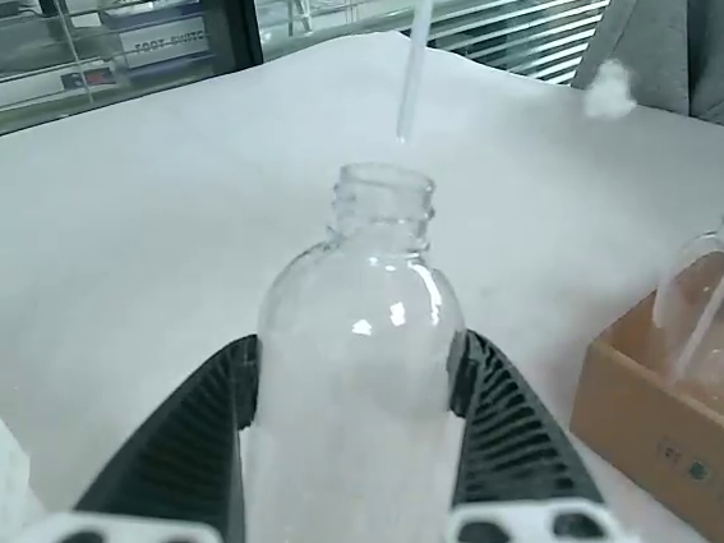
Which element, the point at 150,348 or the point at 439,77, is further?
the point at 439,77

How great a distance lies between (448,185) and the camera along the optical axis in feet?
1.377

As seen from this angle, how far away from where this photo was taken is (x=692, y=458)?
19.3cm

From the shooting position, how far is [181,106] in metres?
0.584

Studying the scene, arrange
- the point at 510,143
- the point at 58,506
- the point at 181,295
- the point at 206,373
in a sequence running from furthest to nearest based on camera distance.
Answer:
the point at 510,143, the point at 181,295, the point at 58,506, the point at 206,373

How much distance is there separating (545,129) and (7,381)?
1.376ft

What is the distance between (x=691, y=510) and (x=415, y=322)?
0.156 meters

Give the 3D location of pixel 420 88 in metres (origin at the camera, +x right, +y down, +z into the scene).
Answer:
(0.059, -0.184, 0.577)

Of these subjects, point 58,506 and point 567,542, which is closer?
point 567,542

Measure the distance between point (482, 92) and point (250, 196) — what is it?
0.263 m

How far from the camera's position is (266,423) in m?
0.126

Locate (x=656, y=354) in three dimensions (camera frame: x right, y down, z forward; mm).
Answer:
(108, 30, 209)

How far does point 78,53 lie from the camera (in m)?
0.728

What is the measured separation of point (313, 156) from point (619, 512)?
346mm

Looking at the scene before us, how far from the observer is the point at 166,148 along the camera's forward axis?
50.5 centimetres

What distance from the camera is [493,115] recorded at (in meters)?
0.511

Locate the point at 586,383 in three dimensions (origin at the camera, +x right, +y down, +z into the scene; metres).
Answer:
(0.088, 0.044, 0.224)

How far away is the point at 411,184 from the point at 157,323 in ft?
0.793

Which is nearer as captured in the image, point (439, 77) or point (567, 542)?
point (567, 542)

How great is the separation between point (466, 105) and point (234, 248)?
0.913ft

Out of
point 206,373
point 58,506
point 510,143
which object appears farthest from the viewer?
point 510,143

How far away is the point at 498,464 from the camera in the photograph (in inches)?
3.61

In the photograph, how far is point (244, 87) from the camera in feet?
2.026
